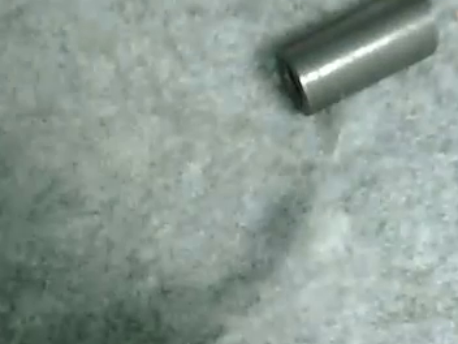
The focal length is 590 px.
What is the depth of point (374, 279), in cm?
13.4
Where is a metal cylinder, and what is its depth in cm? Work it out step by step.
Position in the image: (357, 47)
Opposite edges: (343, 14), (377, 82)
Span in pixels = √((377 − 343)² + (82 − 14)²) = 76 px
Real span ≈ 1.7 cm
Distance = focal length × real span / span in pixels = 590 × 1.7 / 76 = 13.2 cm
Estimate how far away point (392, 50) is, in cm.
13.0
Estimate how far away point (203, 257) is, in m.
0.14
